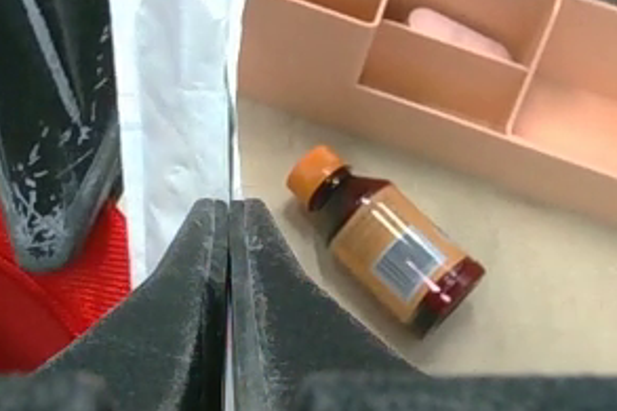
How wide does the brown bottle near (390, 245) measure? Use a full sentence.

The brown bottle near (390, 245) is roughly 43 millimeters across.

how long is the brown bottle near (390, 245)
Use a full sentence.

A ruler laid along the brown bottle near (390, 245) would read about 98 millimeters.

